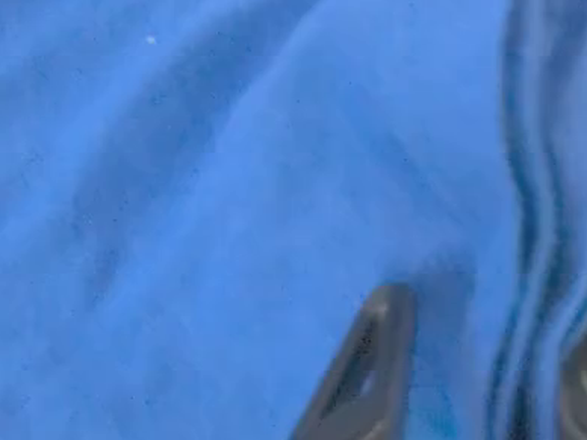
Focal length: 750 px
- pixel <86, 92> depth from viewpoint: 0.128 metres
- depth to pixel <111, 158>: 0.126 metres
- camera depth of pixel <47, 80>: 0.130 metres
